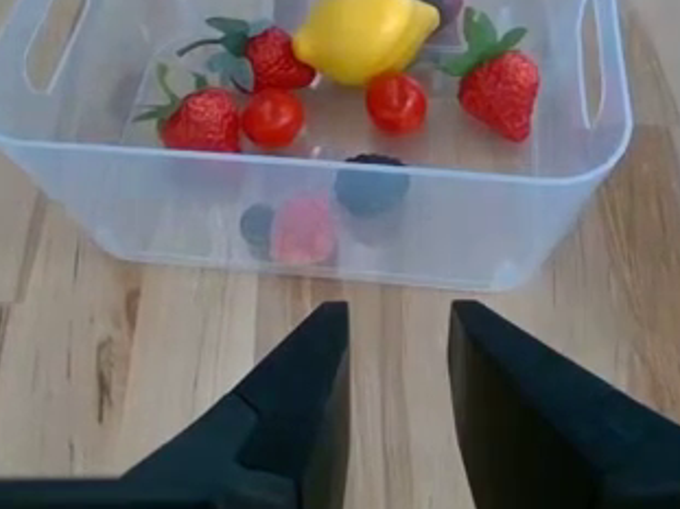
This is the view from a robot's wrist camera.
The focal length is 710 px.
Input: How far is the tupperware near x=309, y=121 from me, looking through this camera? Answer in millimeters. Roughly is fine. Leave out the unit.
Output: 305
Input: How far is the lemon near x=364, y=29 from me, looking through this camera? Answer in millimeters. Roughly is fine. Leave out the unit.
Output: 271
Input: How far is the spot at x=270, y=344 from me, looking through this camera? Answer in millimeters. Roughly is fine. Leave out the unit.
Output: 257
